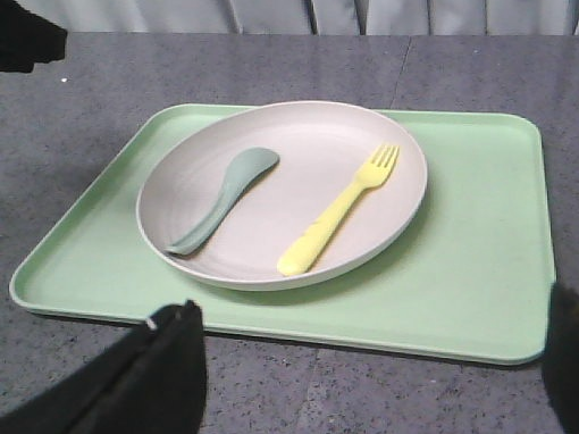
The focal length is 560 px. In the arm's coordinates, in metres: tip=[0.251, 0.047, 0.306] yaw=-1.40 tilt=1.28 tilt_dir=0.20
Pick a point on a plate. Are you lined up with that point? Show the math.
Plate: pixel (321, 140)
Spot straight below the gripper: below the image
Offset right in the image: about -0.060 m
Offset up in the image: about 0.363 m
Image right, in the arm's axes = (cos(yaw), sin(yaw)) = (cos(-1.40), sin(-1.40)) = (0.170, -0.985)
Image up, in the arm's axes = (-sin(yaw), cos(yaw)) = (0.985, 0.170)
Move = offset right * image right + offset up * image up = -0.060 * (0.170, -0.985) + 0.363 * (0.985, 0.170) = (0.347, 0.121) m
Target = tip + move = (0.251, 0.047) + (0.347, 0.121) = (0.598, 0.168) m
Length of the move = sqrt(0.347^2 + 0.121^2) = 0.367 m
Lined up (within 0.02 m)? 0.367 >= 0.02, so no
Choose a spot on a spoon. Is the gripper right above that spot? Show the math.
Spoon: pixel (253, 160)
Spot straight below the gripper: below the image
Offset right in the image: about -0.116 m
Offset up in the image: about 0.324 m
Image right, in the arm's axes = (cos(yaw), sin(yaw)) = (cos(-1.40), sin(-1.40)) = (0.170, -0.985)
Image up, in the arm's axes = (-sin(yaw), cos(yaw)) = (0.985, 0.170)
Move = offset right * image right + offset up * image up = -0.116 * (0.170, -0.985) + 0.324 * (0.985, 0.170) = (0.299, 0.169) m
Target = tip + move = (0.251, 0.047) + (0.299, 0.169) = (0.550, 0.216) m
Length of the move = sqrt(0.299^2 + 0.169^2) = 0.343 m
Lined up (within 0.02 m)? 0.343 >= 0.02, so no
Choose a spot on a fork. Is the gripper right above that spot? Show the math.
Fork: pixel (375, 172)
Spot straight below the gripper: below the image
Offset right in the image: about -0.013 m
Offset up in the image: about 0.310 m
Image right, in the arm's axes = (cos(yaw), sin(yaw)) = (cos(-1.40), sin(-1.40)) = (0.170, -0.985)
Image up, in the arm's axes = (-sin(yaw), cos(yaw)) = (0.985, 0.170)
Move = offset right * image right + offset up * image up = -0.013 * (0.170, -0.985) + 0.310 * (0.985, 0.170) = (0.303, 0.066) m
Target = tip + move = (0.251, 0.047) + (0.303, 0.066) = (0.554, 0.113) m
Length of the move = sqrt(0.303^2 + 0.066^2) = 0.310 m
Lined up (within 0.02 m)? 0.310 >= 0.02, so no
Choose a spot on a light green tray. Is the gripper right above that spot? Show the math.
Light green tray: pixel (458, 290)
Spot straight below the gripper: below the image
Offset right in the image: about 0.040 m
Offset up in the image: about 0.183 m
Image right, in the arm's axes = (cos(yaw), sin(yaw)) = (cos(-1.40), sin(-1.40)) = (0.170, -0.985)
Image up, in the arm's axes = (-sin(yaw), cos(yaw)) = (0.985, 0.170)
Move = offset right * image right + offset up * image up = 0.040 * (0.170, -0.985) + 0.183 * (0.985, 0.170) = (0.187, -0.008) m
Target = tip + move = (0.251, 0.047) + (0.187, -0.008) = (0.438, 0.039) m
Length of the move = sqrt(0.187^2 + (-0.008)^2) = 0.187 m
Lined up (within 0.02 m)? 0.187 >= 0.02, so no
